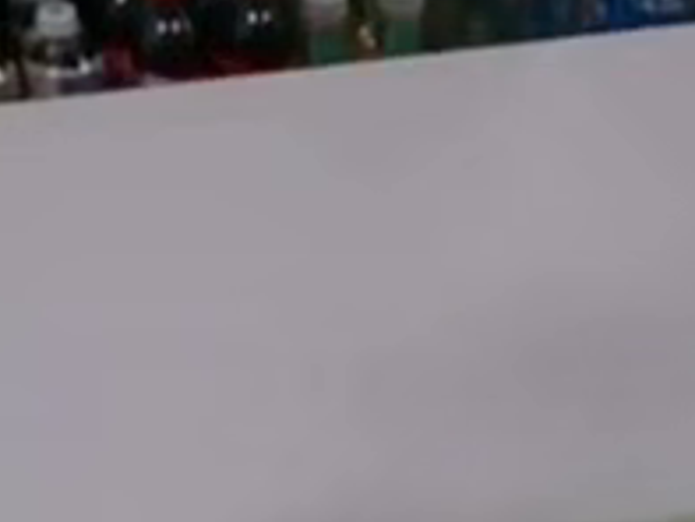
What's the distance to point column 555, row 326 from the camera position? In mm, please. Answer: Looks like 315 mm.
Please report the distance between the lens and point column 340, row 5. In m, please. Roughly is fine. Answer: The depth is 0.99 m.
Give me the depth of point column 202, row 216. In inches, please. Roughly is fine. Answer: About 14 in.
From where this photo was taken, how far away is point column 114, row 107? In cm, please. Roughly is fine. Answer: About 40 cm.
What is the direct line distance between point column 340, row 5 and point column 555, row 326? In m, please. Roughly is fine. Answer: I get 0.71 m.
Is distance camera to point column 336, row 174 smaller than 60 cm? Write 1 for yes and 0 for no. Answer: 1
